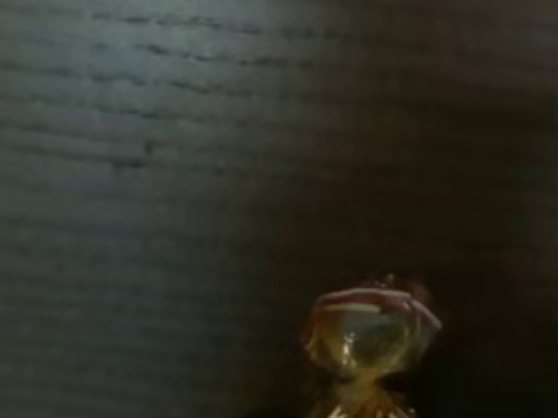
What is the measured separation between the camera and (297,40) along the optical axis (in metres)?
0.083

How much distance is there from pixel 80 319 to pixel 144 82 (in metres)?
0.035

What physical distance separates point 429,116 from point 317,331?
0.101 feet

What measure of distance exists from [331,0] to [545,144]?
33 mm

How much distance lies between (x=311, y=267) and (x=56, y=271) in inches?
1.39

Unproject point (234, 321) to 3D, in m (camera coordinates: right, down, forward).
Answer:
(-0.006, 0.016, 0.094)

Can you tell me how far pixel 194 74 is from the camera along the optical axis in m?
0.087

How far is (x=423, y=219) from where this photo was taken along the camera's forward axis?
0.085 metres

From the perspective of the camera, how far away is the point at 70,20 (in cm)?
8.8

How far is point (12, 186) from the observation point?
9.5 cm

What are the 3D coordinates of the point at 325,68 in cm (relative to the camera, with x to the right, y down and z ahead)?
(0.6, -1.8, 8.3)

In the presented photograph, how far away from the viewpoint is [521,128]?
0.264ft

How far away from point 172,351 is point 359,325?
31 millimetres

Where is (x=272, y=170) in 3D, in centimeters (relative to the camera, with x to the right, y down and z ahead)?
(-0.1, -0.5, 8.8)

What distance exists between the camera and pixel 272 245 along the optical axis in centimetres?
9.0

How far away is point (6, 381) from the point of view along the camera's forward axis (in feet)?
0.335

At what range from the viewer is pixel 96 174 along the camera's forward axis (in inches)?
3.63
